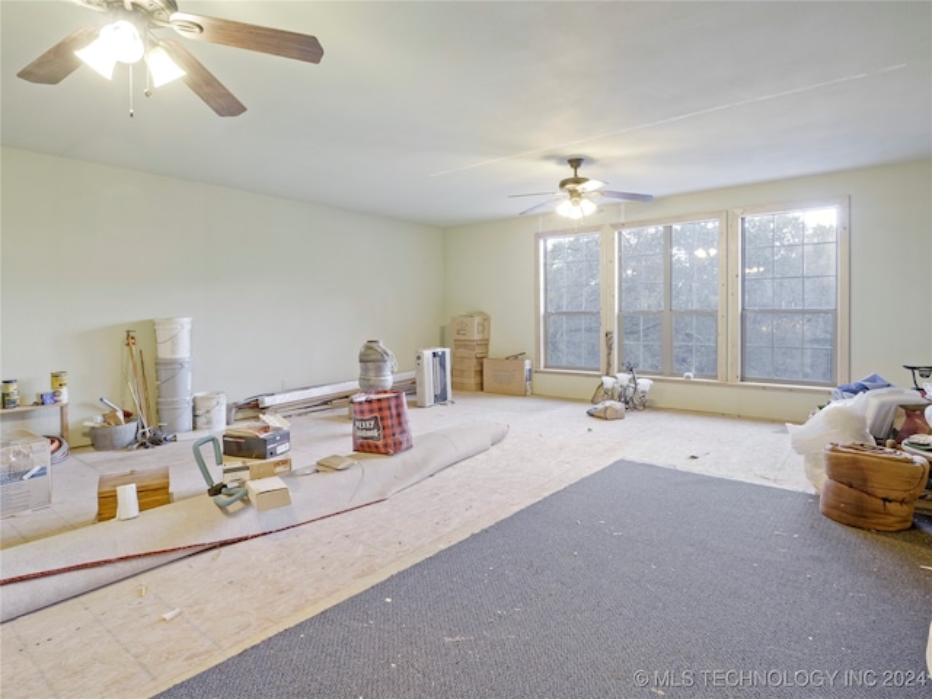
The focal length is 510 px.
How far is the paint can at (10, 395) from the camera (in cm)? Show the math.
Edge pixels: (8, 379), (11, 408)
Real size ≈ 25.0 cm
Size in pixels = sqrt((11 - 8)^2 + (408 - 379)^2) = 29 px
Distance from the camera = focal length * real size / size in pixels = 510 * 25.0 / 29 = 439.7 cm
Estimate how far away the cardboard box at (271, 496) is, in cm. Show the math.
Edge pixels: (248, 498), (289, 490)
Real size ≈ 23.6 cm
Size in pixels = sqrt((289 - 248)^2 + (498 - 490)^2) = 42 px
Distance from the camera = focal length * real size / size in pixels = 510 * 23.6 / 42 = 286.6 cm
